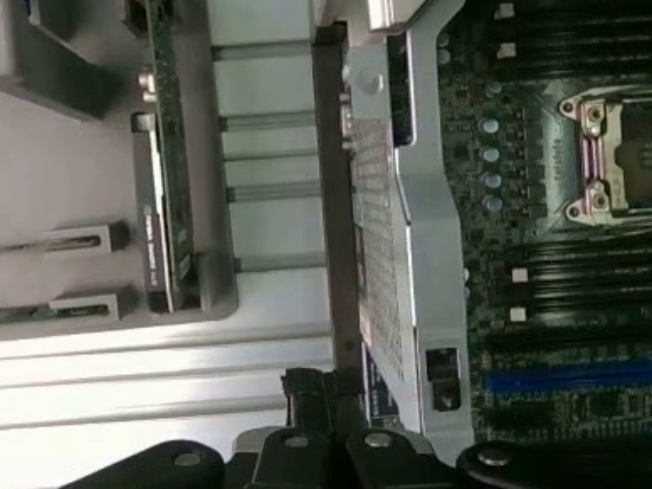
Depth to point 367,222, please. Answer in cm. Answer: 30.2
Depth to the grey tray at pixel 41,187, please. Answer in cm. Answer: 35.2
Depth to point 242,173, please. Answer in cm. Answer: 36.7
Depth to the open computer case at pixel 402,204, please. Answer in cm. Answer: 21.2
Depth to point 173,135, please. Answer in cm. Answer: 30.7
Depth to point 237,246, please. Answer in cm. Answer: 36.9
